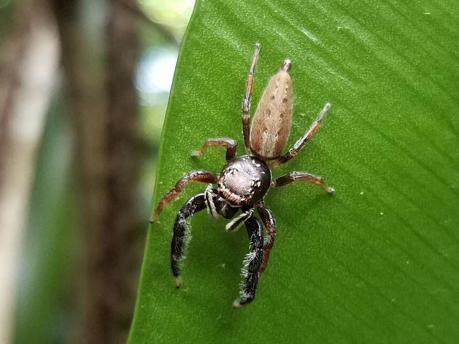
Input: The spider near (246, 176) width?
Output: Maybe 0.4 inches.
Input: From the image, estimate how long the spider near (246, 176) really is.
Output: Looks like 0.6 inches.
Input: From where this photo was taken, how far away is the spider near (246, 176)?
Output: Depth: 2.8 inches.
